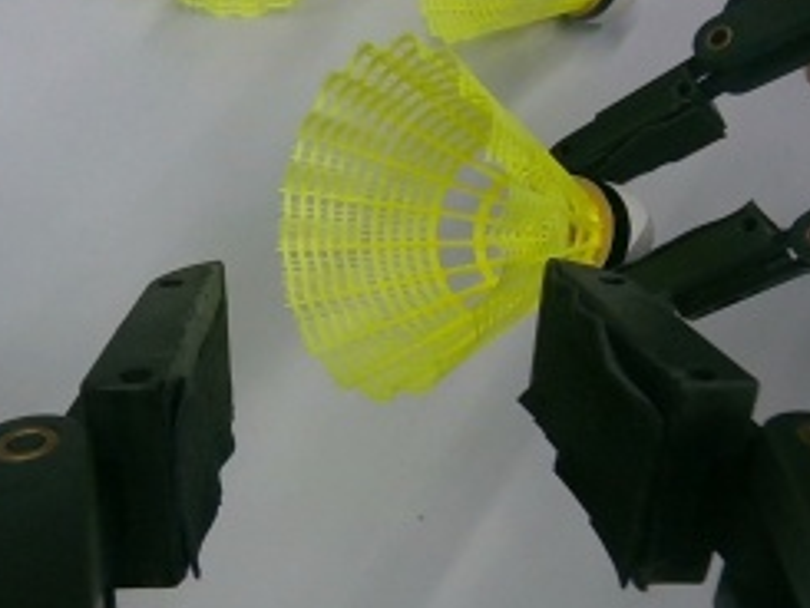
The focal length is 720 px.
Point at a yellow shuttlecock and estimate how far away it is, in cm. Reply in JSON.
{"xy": [434, 203], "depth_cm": 14.5}
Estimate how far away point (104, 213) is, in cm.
23.1
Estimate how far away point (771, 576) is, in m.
0.07
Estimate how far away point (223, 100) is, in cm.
24.8
